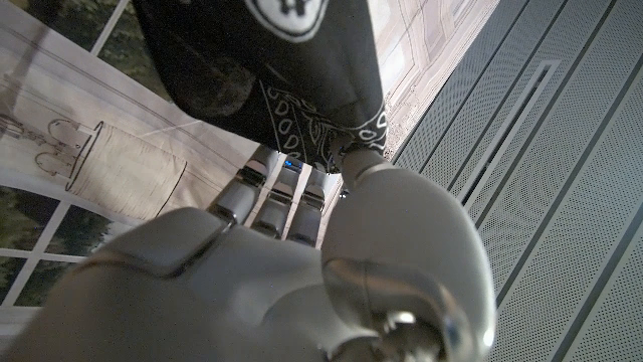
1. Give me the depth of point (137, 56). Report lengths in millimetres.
286 mm
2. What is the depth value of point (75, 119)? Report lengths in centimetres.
27.6 cm
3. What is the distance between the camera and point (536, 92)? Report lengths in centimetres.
115.8 cm
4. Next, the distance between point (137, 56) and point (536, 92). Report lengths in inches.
63.9 in
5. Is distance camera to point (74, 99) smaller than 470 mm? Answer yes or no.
yes
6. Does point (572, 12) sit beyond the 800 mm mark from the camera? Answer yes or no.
yes
